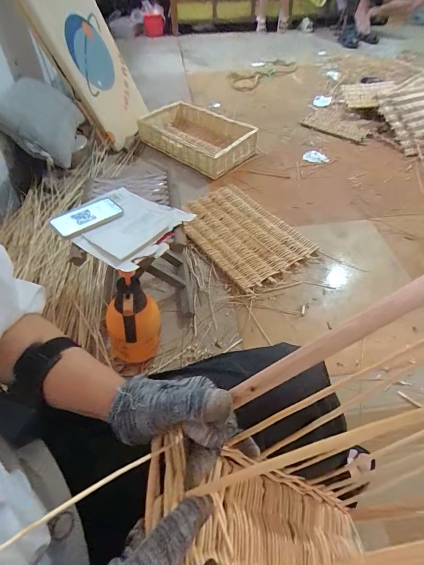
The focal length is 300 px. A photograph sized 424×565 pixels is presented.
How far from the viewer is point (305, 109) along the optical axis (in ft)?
5.217

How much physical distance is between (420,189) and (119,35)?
7.155 feet

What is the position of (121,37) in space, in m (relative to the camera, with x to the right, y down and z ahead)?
(-0.627, -1.692, 2.103)

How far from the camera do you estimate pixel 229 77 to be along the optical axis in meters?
1.742

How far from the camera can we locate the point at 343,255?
103.4cm

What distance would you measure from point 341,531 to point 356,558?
51 millimetres

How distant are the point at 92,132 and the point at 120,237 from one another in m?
0.868

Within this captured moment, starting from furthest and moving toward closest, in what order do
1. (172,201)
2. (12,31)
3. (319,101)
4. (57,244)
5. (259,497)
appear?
1. (319,101)
2. (12,31)
3. (57,244)
4. (172,201)
5. (259,497)

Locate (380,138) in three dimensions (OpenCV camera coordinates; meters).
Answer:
(0.807, -0.692, 1.457)

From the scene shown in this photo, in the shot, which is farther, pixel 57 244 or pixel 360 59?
pixel 360 59

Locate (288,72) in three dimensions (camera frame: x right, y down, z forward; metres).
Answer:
(0.496, -1.363, 1.978)

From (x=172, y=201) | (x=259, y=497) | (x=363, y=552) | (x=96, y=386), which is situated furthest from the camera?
(x=172, y=201)

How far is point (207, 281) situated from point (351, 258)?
492 millimetres

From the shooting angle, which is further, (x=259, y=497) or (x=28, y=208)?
(x=28, y=208)

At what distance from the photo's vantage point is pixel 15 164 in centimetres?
105.7

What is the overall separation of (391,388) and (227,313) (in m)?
0.466

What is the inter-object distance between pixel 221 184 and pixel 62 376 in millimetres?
1130

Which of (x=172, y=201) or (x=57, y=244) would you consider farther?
(x=57, y=244)

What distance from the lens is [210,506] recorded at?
0.747ft

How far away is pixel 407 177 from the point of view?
130.7 cm

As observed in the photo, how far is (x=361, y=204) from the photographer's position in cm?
117.3

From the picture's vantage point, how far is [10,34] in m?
1.124

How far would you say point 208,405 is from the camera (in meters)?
0.235
